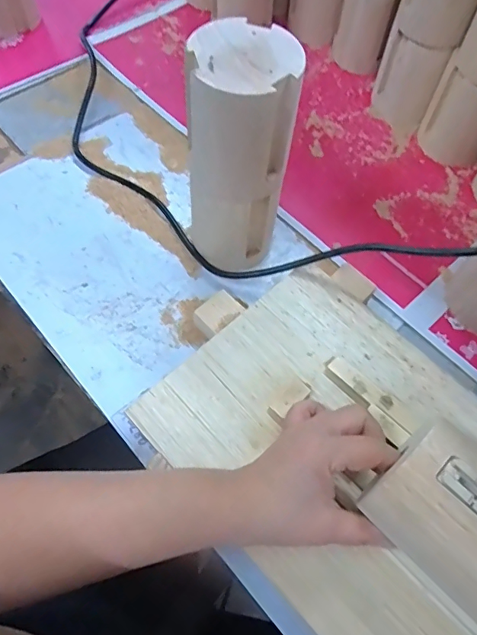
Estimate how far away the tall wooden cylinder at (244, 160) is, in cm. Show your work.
Edge pixels: (244, 19), (244, 270)
Actual size ≈ 20.7 cm
Apparent size = 270 − 19 = 251 px
Focal length ≈ 470 px
Distance = focal length × actual size ÷ apparent size = 470 × 20.7 ÷ 251 = 38.8 cm
